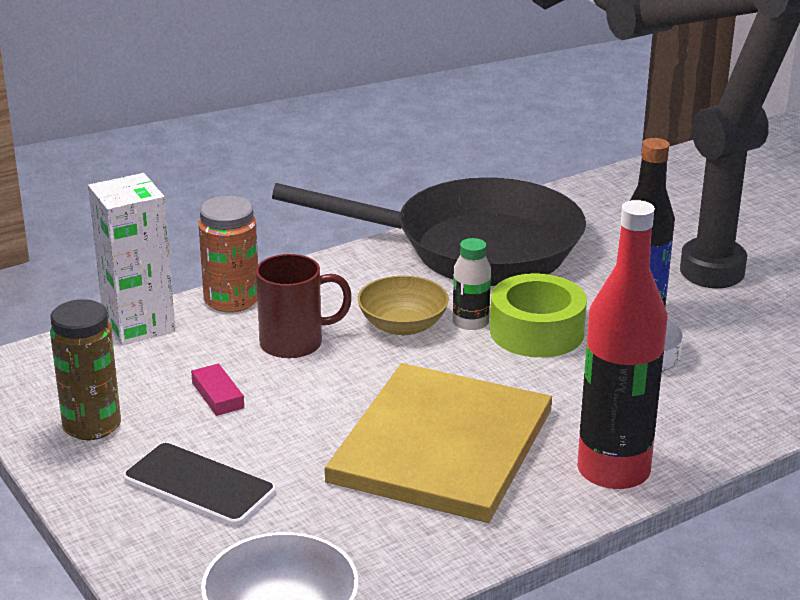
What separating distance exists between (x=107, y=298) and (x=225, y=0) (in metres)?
2.66

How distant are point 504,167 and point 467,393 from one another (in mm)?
2525

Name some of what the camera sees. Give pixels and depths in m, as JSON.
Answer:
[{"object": "bottle", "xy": [623, 362], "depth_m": 1.475}, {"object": "mug", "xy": [294, 305], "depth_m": 1.726}]

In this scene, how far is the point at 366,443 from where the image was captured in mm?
1584

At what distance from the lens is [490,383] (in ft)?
5.52

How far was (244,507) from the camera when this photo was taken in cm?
151.1

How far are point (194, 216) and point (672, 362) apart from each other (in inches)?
91.32

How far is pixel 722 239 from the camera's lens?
1883mm

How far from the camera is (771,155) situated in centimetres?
223.9

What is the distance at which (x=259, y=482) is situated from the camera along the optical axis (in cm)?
154.6

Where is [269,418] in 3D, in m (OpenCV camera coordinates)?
(-0.141, 0.128, 1.657)

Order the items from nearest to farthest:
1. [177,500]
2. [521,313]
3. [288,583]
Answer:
[288,583]
[177,500]
[521,313]

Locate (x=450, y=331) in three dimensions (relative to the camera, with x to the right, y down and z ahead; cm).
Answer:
(6.0, 3.7, 181.3)

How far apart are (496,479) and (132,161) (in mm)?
2811

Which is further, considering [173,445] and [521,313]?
[521,313]

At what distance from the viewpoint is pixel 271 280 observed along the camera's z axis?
178.0 centimetres

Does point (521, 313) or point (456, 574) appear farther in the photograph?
point (521, 313)

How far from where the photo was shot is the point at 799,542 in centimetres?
278.6
